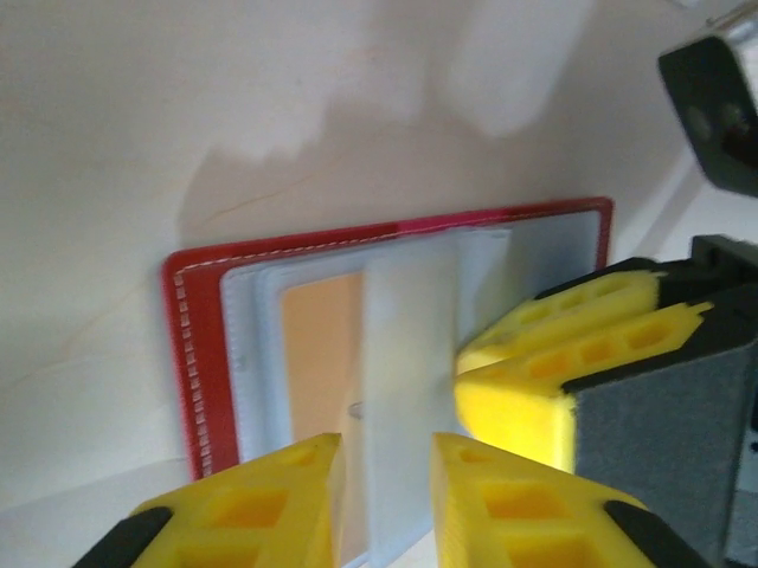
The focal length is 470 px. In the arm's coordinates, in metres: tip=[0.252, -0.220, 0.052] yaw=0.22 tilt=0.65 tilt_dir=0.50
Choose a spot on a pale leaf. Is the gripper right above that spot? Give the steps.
Pale leaf: at (402, 354)
Spot straight below the gripper: (318, 397)
Offset right in the image ≈ 0.026 m
Offset up in the image ≈ 0.005 m
Image right, in the arm's axes = (cos(yaw), sin(yaw)) = (cos(0.22), sin(0.22)) = (0.976, 0.218)
Image up, in the arm's axes = (-sin(yaw), cos(yaw)) = (-0.218, 0.976)
Move = offset right * image right + offset up * image up = 0.026 * (0.976, 0.218) + 0.005 * (-0.218, 0.976) = (0.024, 0.011) m
Goal = tip + move = (0.252, -0.220) + (0.024, 0.011) = (0.276, -0.209) m
Length of the move = sqrt(0.024^2 + 0.011^2) = 0.026 m
Lined up (within 0.02 m)? 0.026 >= 0.02, so no
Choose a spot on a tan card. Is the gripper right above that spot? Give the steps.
Tan card: at (318, 354)
Spot straight below the gripper: (318, 397)
Offset right in the image ≈ 0.001 m
Offset up in the image ≈ 0.012 m
Image right, in the arm's axes = (cos(yaw), sin(yaw)) = (cos(0.22), sin(0.22)) = (0.976, 0.218)
Image up, in the arm's axes = (-sin(yaw), cos(yaw)) = (-0.218, 0.976)
Move = offset right * image right + offset up * image up = 0.001 * (0.976, 0.218) + 0.012 * (-0.218, 0.976) = (-0.002, 0.012) m
Goal = tip + move = (0.252, -0.220) + (-0.002, 0.012) = (0.250, -0.208) m
Length of the move = sqrt((-0.002)^2 + 0.012^2) = 0.012 m
Lined up (within 0.02 m)? 0.012 < 0.02, so yes
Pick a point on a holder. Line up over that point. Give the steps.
Holder: at (178, 354)
Spot straight below the gripper: (318, 397)
Offset right in the image ≈ -0.031 m
Offset up in the image ≈ 0.019 m
Image right, in the arm's axes = (cos(yaw), sin(yaw)) = (cos(0.22), sin(0.22)) = (0.976, 0.218)
Image up, in the arm's axes = (-sin(yaw), cos(yaw)) = (-0.218, 0.976)
Move = offset right * image right + offset up * image up = -0.031 * (0.976, 0.218) + 0.019 * (-0.218, 0.976) = (-0.034, 0.012) m
Goal = tip + move = (0.252, -0.220) + (-0.034, 0.012) = (0.218, -0.208) m
Length of the move = sqrt((-0.034)^2 + 0.012^2) = 0.036 m
Already lined up (within 0.02 m)? 0.036 >= 0.02, so no
